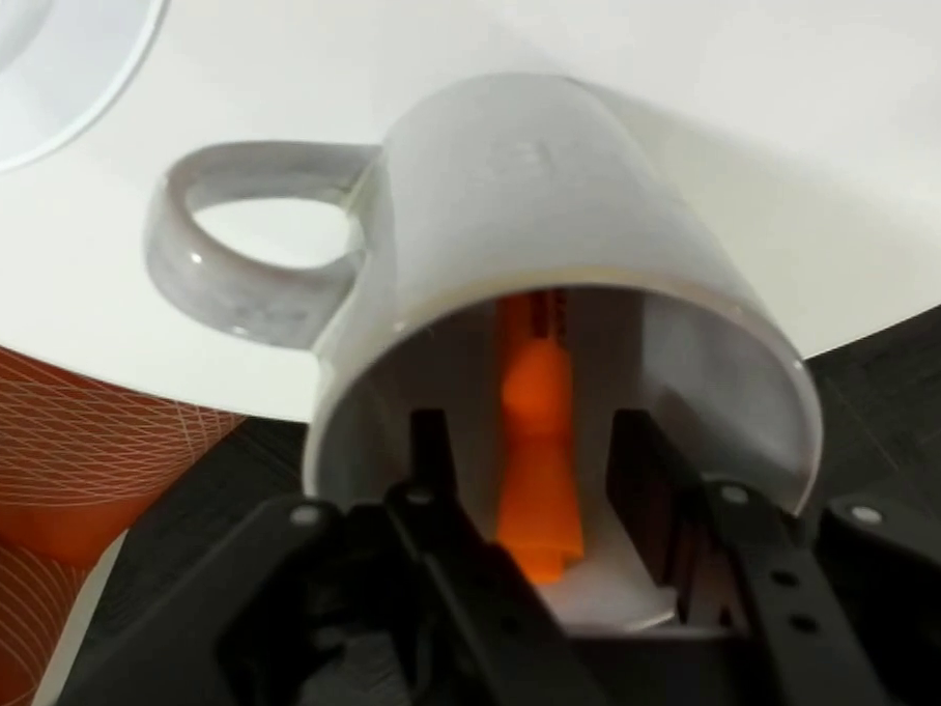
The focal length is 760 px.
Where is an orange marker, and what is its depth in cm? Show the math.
Pixel: (540, 491)
Endpoints: (501, 440), (574, 435)
Apparent size = sqrt((574 - 501)^2 + (440 - 435)^2) = 73 px
Physical size: about 1.6 cm
Distance = focal length * physical size / apparent size = 760 * 1.6 / 73 = 16.7 cm
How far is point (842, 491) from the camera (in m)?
1.30
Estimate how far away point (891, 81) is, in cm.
20.6
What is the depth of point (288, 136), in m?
0.22
